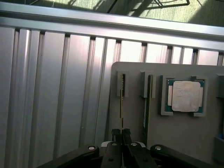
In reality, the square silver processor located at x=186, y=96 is 39 mm wide.
